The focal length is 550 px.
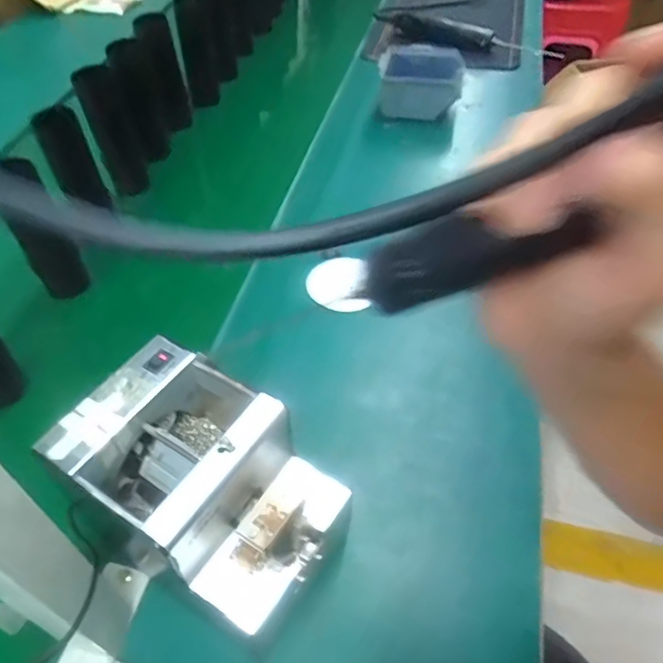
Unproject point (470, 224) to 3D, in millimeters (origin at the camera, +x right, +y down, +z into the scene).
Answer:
(52, -39, 217)

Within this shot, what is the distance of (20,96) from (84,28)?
27.4 cm

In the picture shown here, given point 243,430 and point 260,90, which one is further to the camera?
point 260,90

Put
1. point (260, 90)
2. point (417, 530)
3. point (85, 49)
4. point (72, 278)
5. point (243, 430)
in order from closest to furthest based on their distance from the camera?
1. point (243, 430)
2. point (417, 530)
3. point (72, 278)
4. point (260, 90)
5. point (85, 49)

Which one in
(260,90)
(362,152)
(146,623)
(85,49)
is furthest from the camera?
(85,49)

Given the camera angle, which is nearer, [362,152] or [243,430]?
[243,430]

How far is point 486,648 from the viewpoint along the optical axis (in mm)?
412

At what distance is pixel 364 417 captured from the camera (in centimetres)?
54.0

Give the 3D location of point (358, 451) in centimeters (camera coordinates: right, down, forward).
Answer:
(2.5, 11.3, 51.0)

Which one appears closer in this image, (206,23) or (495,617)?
(495,617)

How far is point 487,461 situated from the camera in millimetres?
537

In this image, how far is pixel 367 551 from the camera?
17.68 inches

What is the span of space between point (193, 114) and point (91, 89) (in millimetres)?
263

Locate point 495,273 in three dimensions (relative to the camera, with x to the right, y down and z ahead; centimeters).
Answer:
(6.3, -2.2, 22.4)

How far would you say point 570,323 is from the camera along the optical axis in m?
0.21

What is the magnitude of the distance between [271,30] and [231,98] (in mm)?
372

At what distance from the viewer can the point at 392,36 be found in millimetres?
1260

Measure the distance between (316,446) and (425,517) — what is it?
11.4 cm

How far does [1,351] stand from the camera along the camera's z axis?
1.806ft

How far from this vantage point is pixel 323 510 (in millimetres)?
390

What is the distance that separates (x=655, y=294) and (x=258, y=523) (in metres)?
0.27

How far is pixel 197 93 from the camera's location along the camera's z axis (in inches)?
40.24

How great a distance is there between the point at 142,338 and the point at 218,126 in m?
0.43
